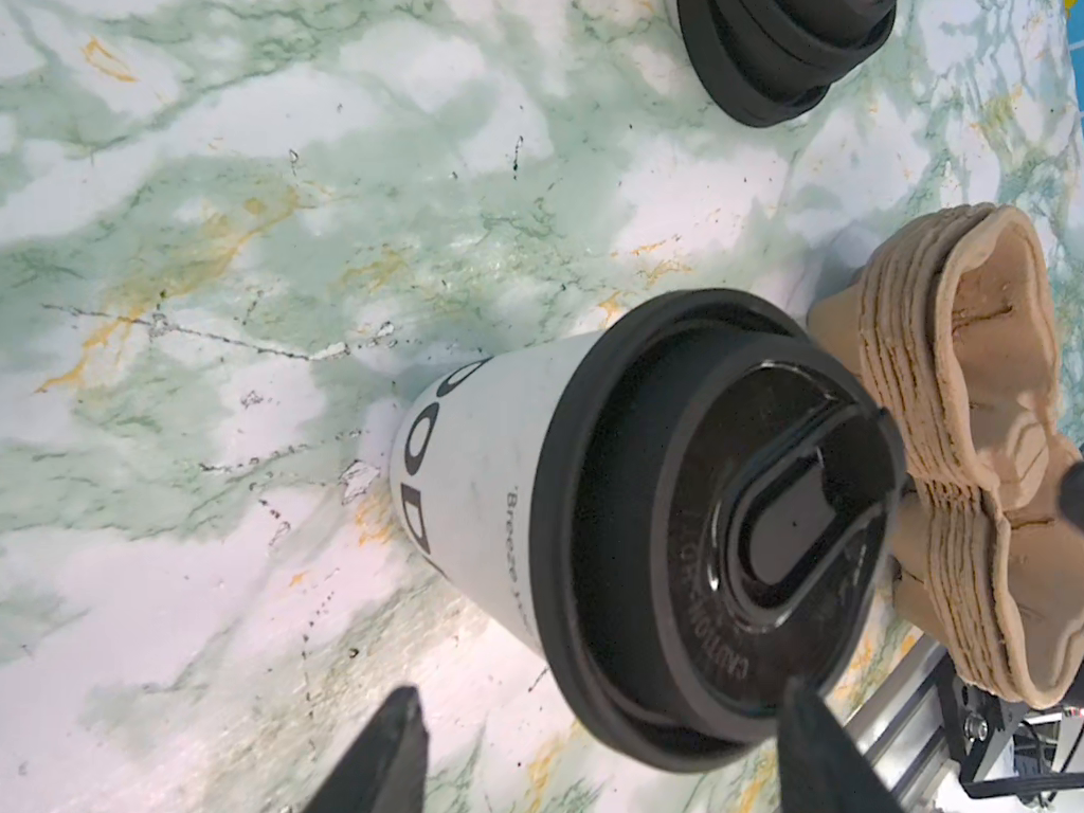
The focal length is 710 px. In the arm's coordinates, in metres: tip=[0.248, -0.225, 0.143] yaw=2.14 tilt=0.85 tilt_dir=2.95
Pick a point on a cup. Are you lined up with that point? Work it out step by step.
Cup: at (650, 476)
Going straight down, the gripper lands at: (293, 554)
Error right in the image ≈ 0.023 m
Error up in the image ≈ 0.028 m
Image right, in the arm's axes = (cos(yaw), sin(yaw)) = (cos(2.14), sin(2.14)) = (-0.539, 0.842)
Image up, in the arm's axes = (-sin(yaw), cos(yaw)) = (-0.842, -0.539)
Move = error right × image right + error up × image up = 0.023 × (-0.539, 0.842) + 0.028 × (-0.842, -0.539) = (-0.036, 0.004) m
Goal = tip + move = (0.248, -0.225) + (-0.036, 0.004) = (0.212, -0.221) m
Length of the move = √((-0.036)² + 0.004²) = 0.036 m
Lined up (within 0.02 m)? 0.036 ≥ 0.02, so no
